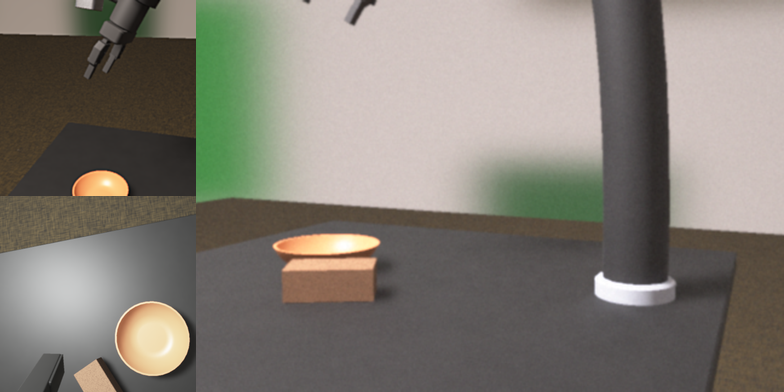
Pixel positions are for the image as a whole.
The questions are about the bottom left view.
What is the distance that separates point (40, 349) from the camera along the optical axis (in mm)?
495

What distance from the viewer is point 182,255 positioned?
443 mm

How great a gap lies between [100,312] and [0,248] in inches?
43.58

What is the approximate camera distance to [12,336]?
0.520 meters

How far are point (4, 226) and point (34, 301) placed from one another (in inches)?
41.03

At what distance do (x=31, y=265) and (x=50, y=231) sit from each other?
814 millimetres

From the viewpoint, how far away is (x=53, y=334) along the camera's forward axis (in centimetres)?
49.2

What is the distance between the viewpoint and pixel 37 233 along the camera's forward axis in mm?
1312

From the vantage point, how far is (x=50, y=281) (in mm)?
515

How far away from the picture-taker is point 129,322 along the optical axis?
436 mm

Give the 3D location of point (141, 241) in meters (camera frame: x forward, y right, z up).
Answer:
(0.471, 0.092, 0.111)

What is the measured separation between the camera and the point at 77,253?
508mm

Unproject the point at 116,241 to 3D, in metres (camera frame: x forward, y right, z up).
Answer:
(0.487, 0.040, 0.114)

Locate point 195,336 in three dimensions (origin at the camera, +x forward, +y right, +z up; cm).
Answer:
(41.0, 18.8, -8.1)

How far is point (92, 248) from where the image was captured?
500 mm
